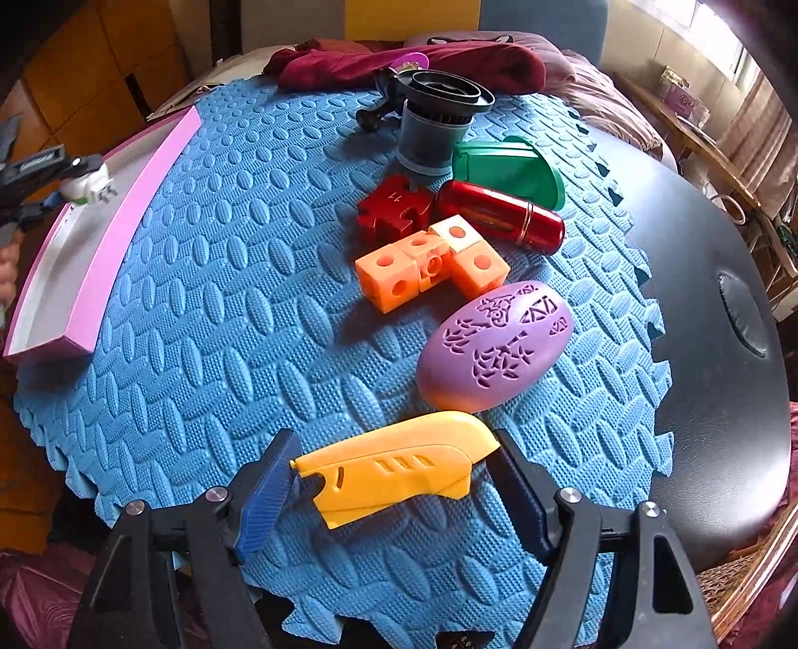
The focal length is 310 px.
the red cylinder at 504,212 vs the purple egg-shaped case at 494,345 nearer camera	purple egg-shaped case
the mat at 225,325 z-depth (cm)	14.3
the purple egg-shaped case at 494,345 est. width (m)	0.042
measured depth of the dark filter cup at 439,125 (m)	0.141
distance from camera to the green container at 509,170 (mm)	151
